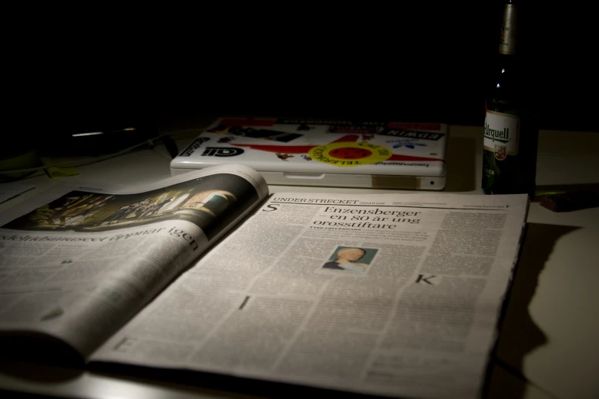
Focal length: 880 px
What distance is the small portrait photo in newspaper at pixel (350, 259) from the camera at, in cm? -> Close to 78.4 cm.
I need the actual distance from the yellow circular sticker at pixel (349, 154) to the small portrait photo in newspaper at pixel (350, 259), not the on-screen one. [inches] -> Looks like 10.5 in.
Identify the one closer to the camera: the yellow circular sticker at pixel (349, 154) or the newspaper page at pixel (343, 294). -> The newspaper page sits closer.
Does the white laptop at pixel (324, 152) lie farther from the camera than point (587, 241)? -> yes
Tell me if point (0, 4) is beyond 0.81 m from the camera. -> yes
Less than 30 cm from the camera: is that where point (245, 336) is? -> no
